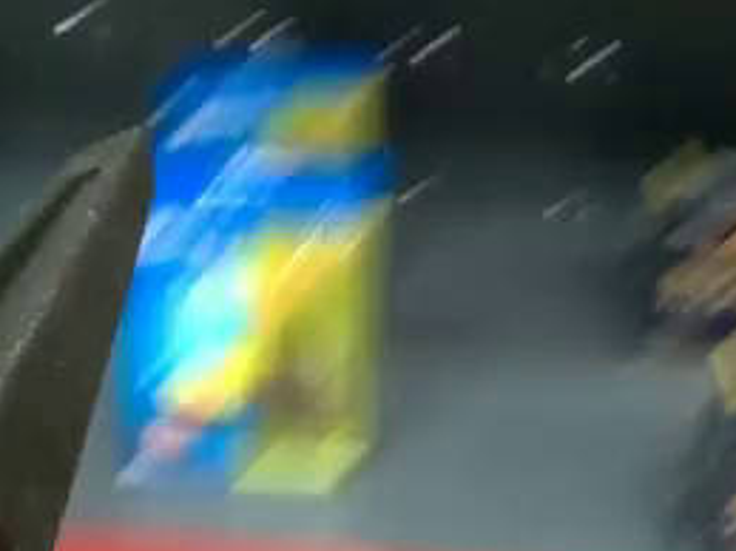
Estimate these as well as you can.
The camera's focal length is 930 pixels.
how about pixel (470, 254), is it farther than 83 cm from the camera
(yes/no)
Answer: no
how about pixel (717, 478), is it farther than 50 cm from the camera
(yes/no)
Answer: no
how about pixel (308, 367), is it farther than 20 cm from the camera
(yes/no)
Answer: yes
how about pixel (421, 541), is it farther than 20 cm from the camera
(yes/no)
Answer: yes
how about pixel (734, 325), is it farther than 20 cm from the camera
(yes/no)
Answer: yes
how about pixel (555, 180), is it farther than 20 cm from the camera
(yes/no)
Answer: yes
